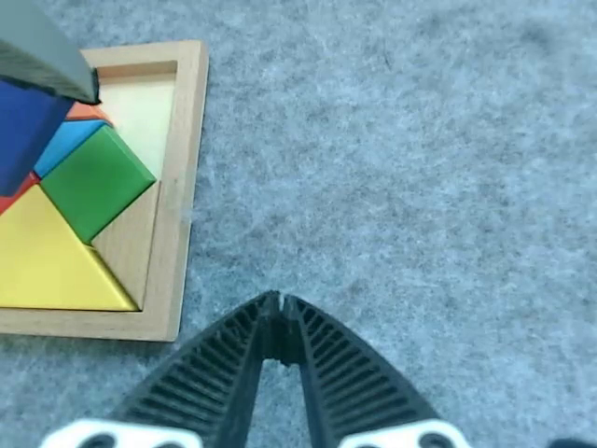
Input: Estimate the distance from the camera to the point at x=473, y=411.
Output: 5.1 in
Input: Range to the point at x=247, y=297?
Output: 5.9 in
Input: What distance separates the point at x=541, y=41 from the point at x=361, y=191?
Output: 3.5 in
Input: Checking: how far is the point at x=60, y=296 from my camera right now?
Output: 6.0 in
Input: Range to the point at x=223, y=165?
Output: 6.5 in
